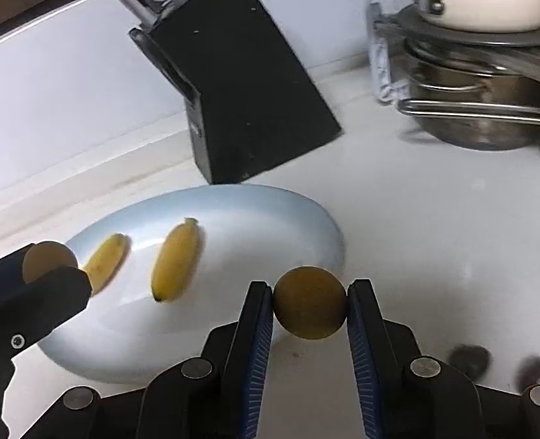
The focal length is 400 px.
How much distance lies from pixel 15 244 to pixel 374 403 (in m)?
0.561

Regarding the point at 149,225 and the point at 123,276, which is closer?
the point at 123,276

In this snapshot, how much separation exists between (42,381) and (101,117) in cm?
32.7

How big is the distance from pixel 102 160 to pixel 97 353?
0.282 m

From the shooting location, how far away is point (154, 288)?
1.070 ft

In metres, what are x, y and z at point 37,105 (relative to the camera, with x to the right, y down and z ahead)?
(-0.302, -0.138, 0.433)

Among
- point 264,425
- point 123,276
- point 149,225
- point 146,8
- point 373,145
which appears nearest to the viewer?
point 264,425

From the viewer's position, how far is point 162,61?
13.85 inches

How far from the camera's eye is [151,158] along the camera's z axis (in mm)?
514

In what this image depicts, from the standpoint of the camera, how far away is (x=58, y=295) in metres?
0.125

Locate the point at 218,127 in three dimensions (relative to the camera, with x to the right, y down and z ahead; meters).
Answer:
(-0.055, -0.095, 0.408)

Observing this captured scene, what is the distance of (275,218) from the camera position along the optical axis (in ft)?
1.250

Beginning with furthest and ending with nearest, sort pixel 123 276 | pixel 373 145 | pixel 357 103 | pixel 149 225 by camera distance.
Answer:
pixel 357 103, pixel 373 145, pixel 149 225, pixel 123 276

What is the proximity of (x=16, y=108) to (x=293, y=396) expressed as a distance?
1.515 ft

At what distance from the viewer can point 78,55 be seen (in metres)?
0.417

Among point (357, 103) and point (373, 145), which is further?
point (357, 103)

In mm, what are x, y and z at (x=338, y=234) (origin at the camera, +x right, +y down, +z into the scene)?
(55, 12, 320)

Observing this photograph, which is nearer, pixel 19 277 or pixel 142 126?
pixel 19 277

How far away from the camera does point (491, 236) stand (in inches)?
12.22

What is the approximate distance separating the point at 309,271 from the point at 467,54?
13.09 inches

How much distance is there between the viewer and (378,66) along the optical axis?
47.6 cm

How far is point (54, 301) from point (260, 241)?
25.8cm

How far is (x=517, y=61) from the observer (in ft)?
0.929
